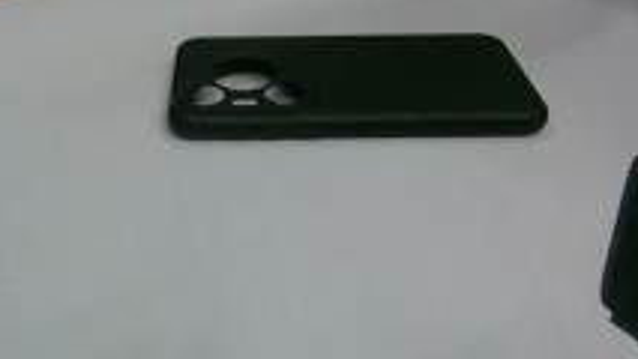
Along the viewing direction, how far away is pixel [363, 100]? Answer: 11 inches
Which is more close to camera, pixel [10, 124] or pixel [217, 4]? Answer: pixel [10, 124]
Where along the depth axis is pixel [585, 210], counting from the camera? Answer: 10 inches
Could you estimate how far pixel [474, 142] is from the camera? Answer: 11 inches
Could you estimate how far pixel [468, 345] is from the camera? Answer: 8 inches
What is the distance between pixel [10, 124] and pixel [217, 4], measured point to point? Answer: 6 inches
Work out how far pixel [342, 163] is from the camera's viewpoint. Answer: 11 inches
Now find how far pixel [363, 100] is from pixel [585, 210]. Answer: 4 inches
